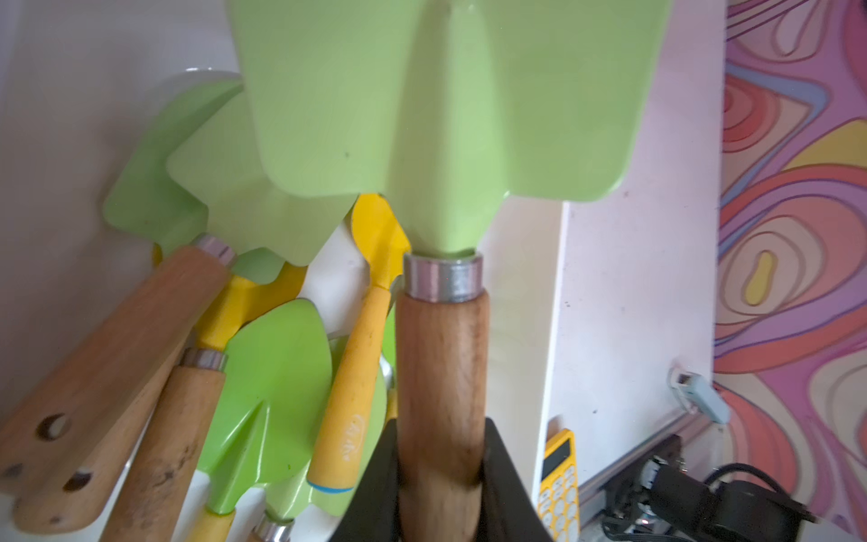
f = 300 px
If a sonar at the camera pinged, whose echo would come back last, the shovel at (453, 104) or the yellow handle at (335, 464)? The yellow handle.
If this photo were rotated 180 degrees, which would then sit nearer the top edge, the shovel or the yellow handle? The yellow handle.
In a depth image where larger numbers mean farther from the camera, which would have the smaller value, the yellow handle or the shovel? The shovel.
